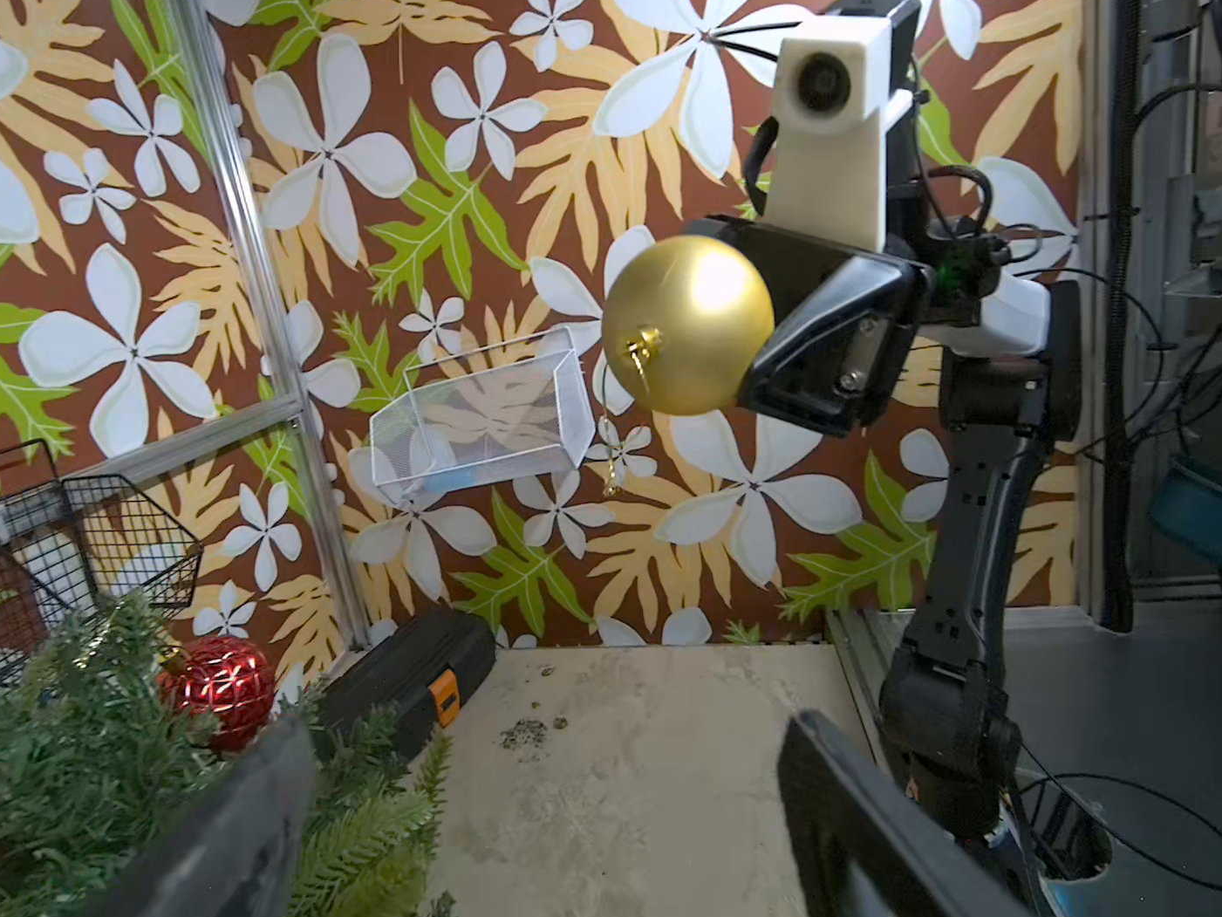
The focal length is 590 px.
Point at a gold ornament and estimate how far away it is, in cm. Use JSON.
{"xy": [689, 309], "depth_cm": 17.9}
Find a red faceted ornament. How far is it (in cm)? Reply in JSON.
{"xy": [224, 680], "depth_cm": 27.5}
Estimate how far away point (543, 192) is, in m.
0.740
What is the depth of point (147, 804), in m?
0.234
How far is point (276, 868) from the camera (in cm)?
8.4
